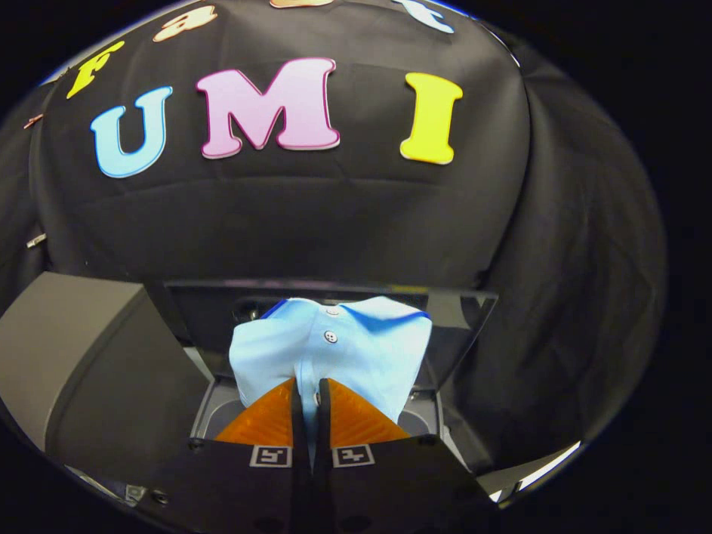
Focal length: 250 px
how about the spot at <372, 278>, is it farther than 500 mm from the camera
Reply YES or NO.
YES

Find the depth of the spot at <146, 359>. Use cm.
Depth: 20.8 cm.

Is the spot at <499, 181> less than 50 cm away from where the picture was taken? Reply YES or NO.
NO

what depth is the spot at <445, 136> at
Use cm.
I'd estimate 51.9 cm.

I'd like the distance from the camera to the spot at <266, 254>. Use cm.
It's about 68.0 cm away.

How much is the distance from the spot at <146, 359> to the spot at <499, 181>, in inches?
They're about 35.3 in apart.

